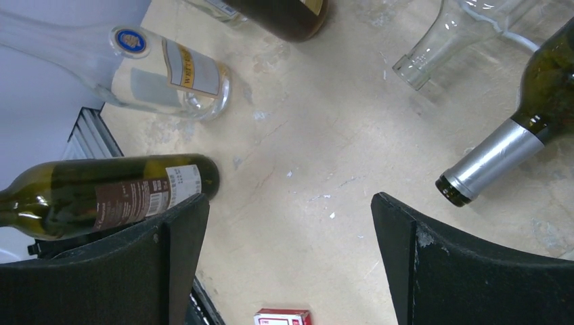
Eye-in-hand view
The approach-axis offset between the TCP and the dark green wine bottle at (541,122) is 6cm.
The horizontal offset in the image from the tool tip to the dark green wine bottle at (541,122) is 16cm right.
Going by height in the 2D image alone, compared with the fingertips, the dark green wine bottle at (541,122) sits higher.
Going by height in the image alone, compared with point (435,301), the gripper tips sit higher.
